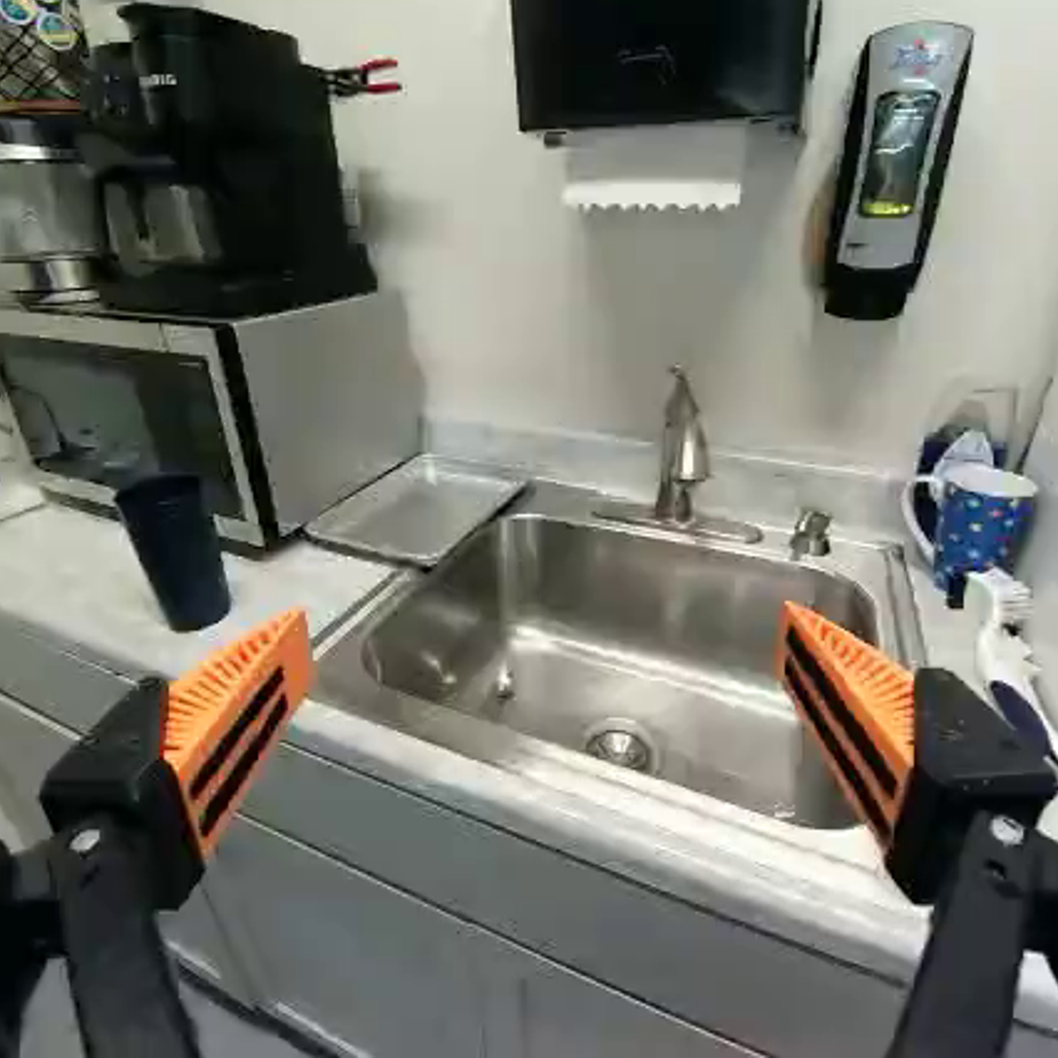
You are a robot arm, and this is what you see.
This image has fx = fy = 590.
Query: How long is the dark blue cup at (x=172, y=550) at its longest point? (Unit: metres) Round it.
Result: 0.17 metres.
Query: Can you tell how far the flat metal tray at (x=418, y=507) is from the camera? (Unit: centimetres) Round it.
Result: 90 centimetres.
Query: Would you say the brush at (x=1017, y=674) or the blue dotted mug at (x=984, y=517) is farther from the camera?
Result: The blue dotted mug.
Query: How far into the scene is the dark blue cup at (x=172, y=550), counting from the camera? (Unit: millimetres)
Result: 612 millimetres.
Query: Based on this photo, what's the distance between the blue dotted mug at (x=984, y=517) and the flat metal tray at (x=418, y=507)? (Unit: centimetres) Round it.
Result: 72 centimetres.
